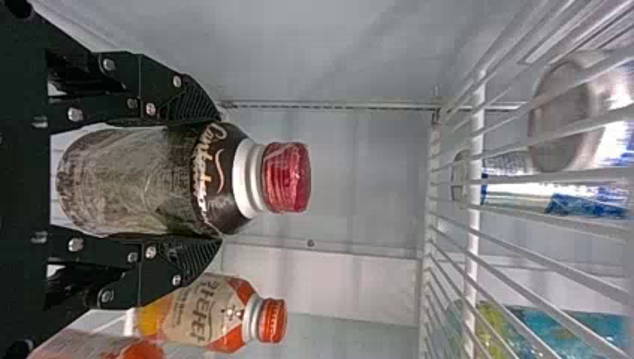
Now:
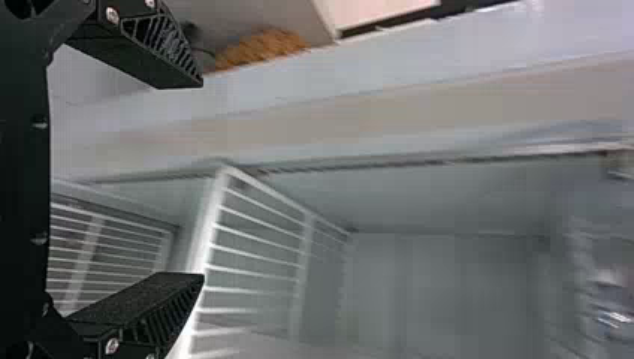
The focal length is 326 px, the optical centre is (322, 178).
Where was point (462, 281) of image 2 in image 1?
[351, 161]
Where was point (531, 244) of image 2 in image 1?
[424, 119]
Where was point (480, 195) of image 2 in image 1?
[374, 35]
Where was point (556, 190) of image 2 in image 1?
[467, 26]
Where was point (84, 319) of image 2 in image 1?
on the gripper
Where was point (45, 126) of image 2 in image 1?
on the gripper
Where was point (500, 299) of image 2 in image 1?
[387, 178]
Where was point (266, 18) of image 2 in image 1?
out of view
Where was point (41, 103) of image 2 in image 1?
on the gripper
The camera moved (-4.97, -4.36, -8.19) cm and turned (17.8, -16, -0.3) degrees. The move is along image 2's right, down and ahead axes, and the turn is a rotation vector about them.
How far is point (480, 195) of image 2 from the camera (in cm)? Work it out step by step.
Match in image 1: (374, 35)
Lens distortion: small
With the camera's turn undone = (374, 35) rotated by (-17.8, 16, 0.3) degrees = (467, 139)
Disparity in y = 139 - 195 = -56 px
Pixels from centre = 139 - 178 = -39 px
Depth = (focal length * move down - pixels from centre * move ahead) / disparity = (326 * (-4.36) - (-39) * (-8.19)) / (-56) = (-1421.36 - 319.41) / (-56) = -1740.77 / (-56) = 31.1 cm
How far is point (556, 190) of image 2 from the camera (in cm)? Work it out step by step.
Match in image 1: (467, 26)
Lens distortion: small
With the camera's turn undone = (467, 26) rotated by (-17.8, 16, 0.3) degrees = (574, 123)
Disparity in y = 123 - 190 = -67 px
Pixels from centre = 123 - 178 = -55 px
Depth = (focal length * move down - pixels from centre * move ahead) / disparity = (326 * (-4.36) - (-55) * (-8.19)) / (-67) = (-1421.36 - 450.45) / (-67) = -1871.81 / (-67) = 27.9 cm
